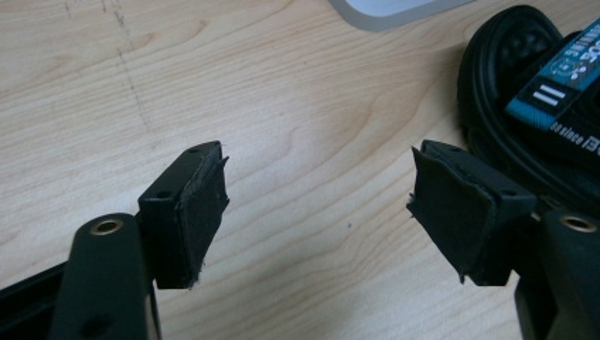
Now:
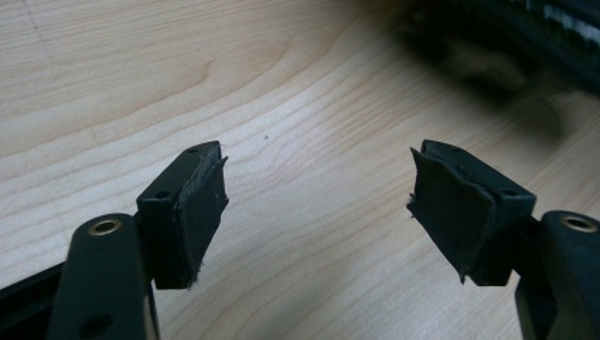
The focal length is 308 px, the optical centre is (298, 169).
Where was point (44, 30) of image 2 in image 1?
[140, 90]
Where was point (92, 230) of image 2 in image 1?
on the gripper
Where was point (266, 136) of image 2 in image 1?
[349, 223]
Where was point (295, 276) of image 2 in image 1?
out of view
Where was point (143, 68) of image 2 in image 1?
[230, 137]
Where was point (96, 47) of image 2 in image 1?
[186, 110]
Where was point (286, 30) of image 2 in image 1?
[370, 88]
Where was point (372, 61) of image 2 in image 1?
[459, 129]
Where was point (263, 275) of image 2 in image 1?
out of view
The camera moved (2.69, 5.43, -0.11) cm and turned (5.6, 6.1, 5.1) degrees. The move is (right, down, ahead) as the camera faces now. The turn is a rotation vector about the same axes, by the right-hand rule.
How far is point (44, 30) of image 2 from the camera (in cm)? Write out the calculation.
Match in image 1: (140, 90)
Lens distortion: small
Corrected for the turn = (140, 90) rotated by (-5.6, -6.1, -5.1) degrees = (94, 134)
Shift in y = 134 - 30 = 104 px
Pixels from centre = 134 - 169 = -35 px
Depth = (focal length * move down - pixels from centre * move ahead) / shift = (308 * 5.43 - (-35) * (-0.11)) / 104 = (1672.44 - 3.85) / 104 = 1668.59 / 104 = 16.0 cm
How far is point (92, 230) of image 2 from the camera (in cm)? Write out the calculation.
Match in image 1: it moves with the camera, so can't triangulate
Depth: about 7.1 cm
